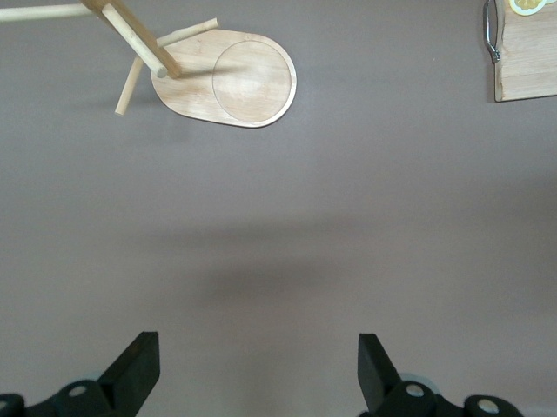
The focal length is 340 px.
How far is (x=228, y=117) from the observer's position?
20.49 inches

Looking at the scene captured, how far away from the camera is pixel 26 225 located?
53.8cm

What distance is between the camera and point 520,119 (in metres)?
0.55

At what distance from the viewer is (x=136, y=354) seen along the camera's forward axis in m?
0.13

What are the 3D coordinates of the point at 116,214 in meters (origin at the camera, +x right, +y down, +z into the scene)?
(-0.267, 0.003, 0.543)

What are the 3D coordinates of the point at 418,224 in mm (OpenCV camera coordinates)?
(234, 21, 575)

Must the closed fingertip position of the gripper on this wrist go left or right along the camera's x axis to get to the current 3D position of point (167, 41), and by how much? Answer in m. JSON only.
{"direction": "left", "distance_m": 0.122}

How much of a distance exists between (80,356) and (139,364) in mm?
575

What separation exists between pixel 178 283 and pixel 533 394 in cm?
70.4

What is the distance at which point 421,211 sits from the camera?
1.873ft

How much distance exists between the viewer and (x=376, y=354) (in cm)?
12.8

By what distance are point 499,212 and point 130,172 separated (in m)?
0.62

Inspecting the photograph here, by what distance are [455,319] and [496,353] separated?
0.11 m

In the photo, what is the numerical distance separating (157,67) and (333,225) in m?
0.39

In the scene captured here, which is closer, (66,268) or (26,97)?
(26,97)

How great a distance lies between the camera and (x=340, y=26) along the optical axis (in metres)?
0.51

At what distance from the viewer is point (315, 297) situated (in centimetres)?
58.8

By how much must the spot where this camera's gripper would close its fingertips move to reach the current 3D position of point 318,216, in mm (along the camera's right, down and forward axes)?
(72, -55, 398)

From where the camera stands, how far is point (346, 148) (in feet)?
1.79

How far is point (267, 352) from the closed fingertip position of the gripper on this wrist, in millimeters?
476

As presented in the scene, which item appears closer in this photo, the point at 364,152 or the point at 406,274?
the point at 364,152

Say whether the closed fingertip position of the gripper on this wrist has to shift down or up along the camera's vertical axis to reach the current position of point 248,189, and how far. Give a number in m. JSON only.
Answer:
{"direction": "up", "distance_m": 0.099}

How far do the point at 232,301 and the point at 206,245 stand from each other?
10.8cm

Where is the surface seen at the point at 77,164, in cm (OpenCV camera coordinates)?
(-32.0, -7.5, 52.7)
